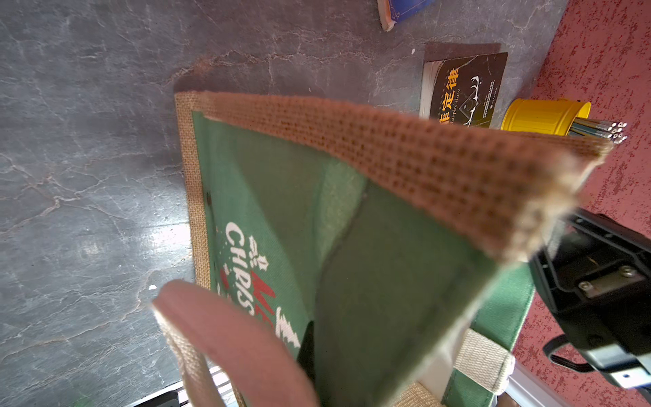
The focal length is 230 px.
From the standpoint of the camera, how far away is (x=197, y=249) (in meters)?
0.239

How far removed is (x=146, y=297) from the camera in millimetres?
240

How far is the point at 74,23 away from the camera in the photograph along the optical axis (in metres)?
0.155

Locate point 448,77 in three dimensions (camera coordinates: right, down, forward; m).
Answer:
(0.192, -0.178, 0.350)

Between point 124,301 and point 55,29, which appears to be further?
point 124,301

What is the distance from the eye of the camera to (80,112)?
170 mm

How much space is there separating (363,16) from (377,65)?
0.053 metres

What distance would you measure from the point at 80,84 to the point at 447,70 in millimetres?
416

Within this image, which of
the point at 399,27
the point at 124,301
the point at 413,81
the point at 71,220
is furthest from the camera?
the point at 413,81

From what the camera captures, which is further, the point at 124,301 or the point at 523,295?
the point at 124,301

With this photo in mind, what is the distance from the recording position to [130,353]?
252 millimetres

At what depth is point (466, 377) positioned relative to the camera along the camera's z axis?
22.8cm

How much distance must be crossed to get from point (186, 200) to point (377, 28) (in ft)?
0.936

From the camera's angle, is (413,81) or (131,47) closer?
(131,47)

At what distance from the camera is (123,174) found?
196 mm

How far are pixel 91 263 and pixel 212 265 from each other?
0.100 meters

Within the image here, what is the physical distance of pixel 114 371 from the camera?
0.818ft

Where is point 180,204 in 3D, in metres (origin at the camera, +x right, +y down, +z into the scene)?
(-0.142, 0.002, 0.227)

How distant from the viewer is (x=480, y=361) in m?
0.218

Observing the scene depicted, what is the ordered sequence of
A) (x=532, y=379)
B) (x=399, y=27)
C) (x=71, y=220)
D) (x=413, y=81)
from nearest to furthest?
(x=71, y=220) → (x=399, y=27) → (x=413, y=81) → (x=532, y=379)

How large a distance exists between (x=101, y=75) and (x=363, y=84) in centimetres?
25.6

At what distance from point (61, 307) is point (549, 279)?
0.400m

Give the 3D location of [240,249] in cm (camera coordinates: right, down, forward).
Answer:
(-5.7, 3.1, 15.8)
